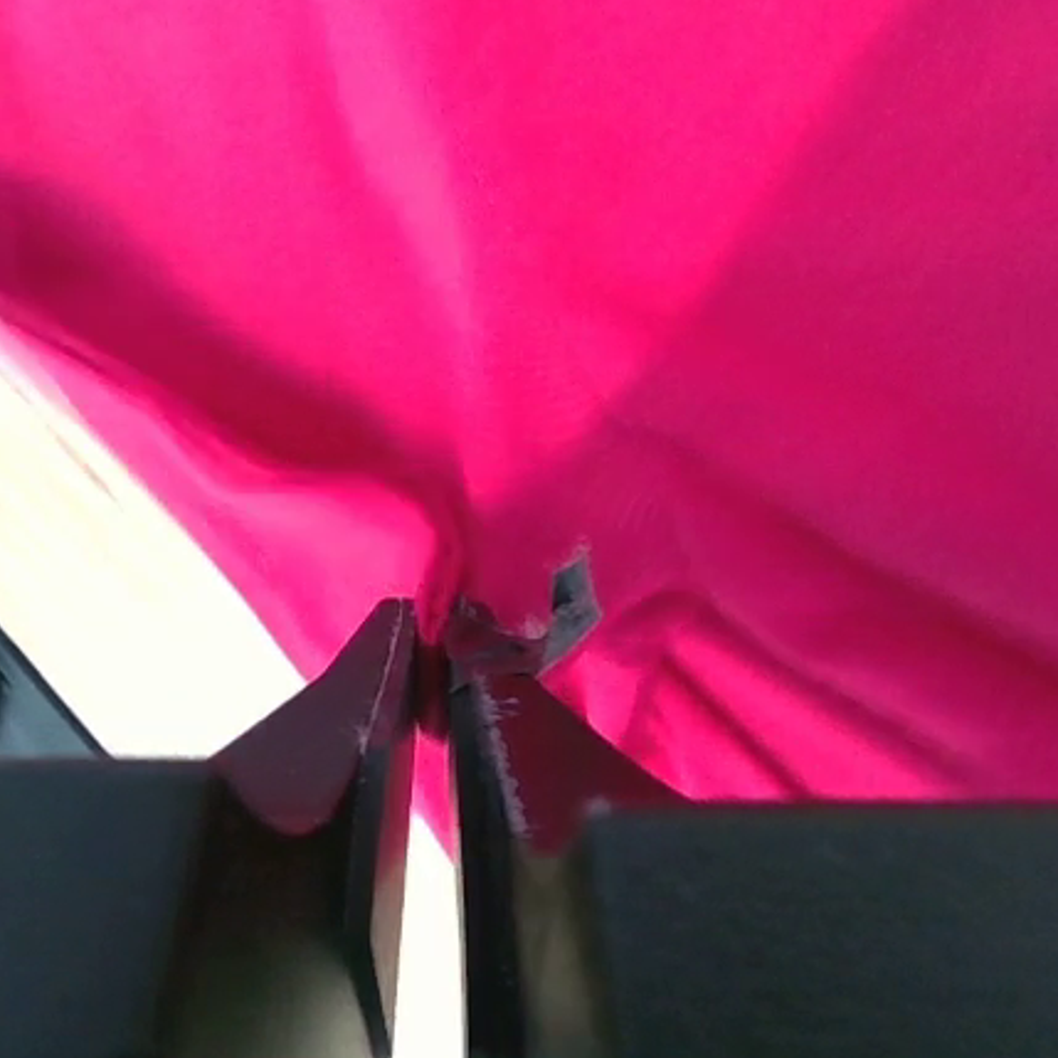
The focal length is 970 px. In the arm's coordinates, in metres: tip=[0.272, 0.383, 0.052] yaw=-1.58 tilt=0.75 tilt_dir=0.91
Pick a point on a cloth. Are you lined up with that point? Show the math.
Cloth: pixel (765, 262)
Going straight down, the gripper lands at: (516, 557)
Offset right in the image ≈ 0.035 m
Offset up in the image ≈ 0.054 m
Image right, in the arm's axes = (cos(yaw), sin(yaw)) = (cos(-1.58), sin(-1.58)) = (-0.009, -1.000)
Image up, in the arm's axes = (-sin(yaw), cos(yaw)) = (1.000, -0.009)
Move = offset right * image right + offset up * image up = 0.035 * (-0.009, -1.000) + 0.054 * (1.000, -0.009) = (0.054, -0.035) m
Goal = tip + move = (0.272, 0.383) + (0.054, -0.035) = (0.326, 0.348) m
Distance to move = sqrt(0.054^2 + (-0.035)^2) = 0.064 m
Lined up (within 0.02 m)? 0.064 >= 0.02, so no
